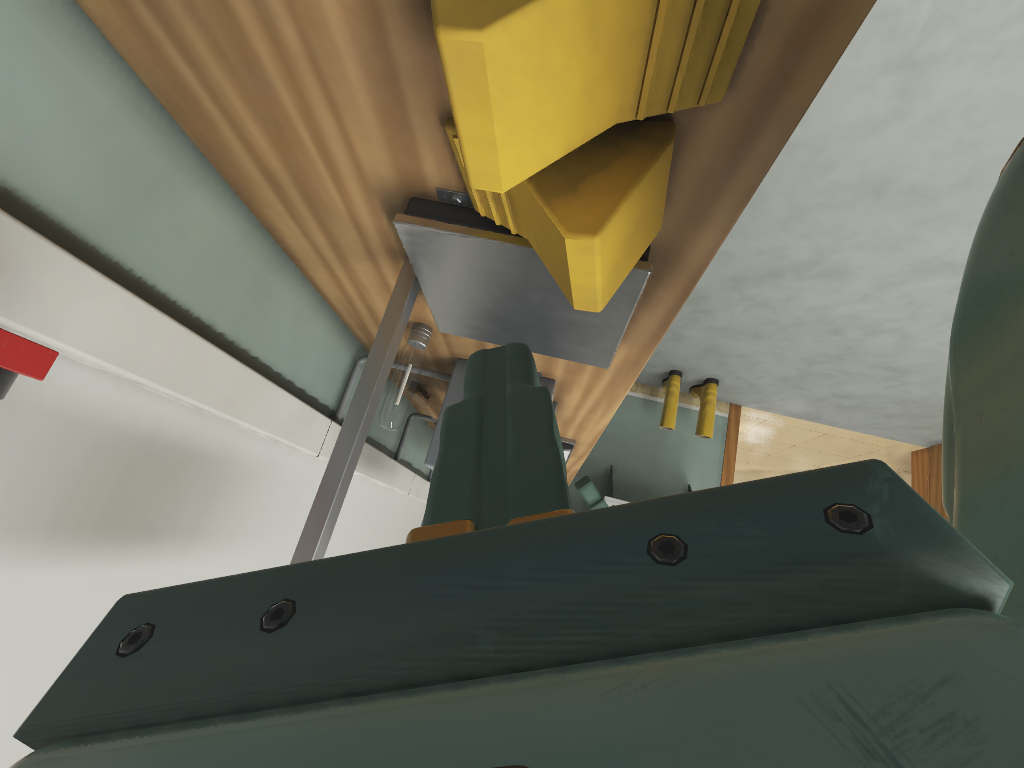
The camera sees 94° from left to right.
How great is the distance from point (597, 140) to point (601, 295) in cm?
12.4

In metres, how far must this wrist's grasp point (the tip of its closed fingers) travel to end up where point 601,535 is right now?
0.095

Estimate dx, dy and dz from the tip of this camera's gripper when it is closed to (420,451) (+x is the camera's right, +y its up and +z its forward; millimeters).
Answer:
(-353, -266, 1700)

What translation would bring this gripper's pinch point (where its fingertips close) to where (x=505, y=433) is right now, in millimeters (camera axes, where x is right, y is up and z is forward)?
(1, -15, -45)

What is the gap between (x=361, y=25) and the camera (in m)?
0.370

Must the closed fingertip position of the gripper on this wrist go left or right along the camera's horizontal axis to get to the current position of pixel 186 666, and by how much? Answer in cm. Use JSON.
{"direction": "left", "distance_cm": 3.8}

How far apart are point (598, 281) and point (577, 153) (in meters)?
0.102

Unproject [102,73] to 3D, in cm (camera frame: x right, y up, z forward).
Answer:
(-39.0, 29.6, 45.4)

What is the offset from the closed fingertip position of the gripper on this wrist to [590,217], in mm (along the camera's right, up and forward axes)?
(61, 121, 203)

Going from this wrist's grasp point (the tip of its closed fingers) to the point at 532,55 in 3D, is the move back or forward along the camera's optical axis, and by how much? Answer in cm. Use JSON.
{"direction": "forward", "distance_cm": 10.1}

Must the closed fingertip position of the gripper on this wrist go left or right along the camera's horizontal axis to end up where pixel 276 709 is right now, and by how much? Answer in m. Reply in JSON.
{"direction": "left", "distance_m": 0.024}

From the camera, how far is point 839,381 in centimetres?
254.4

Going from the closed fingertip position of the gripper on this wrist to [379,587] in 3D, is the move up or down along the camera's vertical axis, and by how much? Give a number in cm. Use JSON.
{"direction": "down", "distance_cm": 3.0}

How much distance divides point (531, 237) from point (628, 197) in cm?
13.0

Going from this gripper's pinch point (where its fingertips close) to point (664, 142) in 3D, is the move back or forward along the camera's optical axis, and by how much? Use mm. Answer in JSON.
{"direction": "forward", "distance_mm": 217}

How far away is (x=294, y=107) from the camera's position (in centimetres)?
46.9

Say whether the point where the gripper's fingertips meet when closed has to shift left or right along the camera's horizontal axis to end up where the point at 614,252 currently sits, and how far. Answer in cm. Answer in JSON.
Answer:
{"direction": "right", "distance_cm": 8.7}

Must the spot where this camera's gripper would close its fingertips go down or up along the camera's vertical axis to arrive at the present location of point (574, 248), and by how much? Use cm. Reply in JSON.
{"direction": "up", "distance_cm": 10.0}

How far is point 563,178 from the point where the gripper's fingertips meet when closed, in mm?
276

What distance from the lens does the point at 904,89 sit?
113.3cm
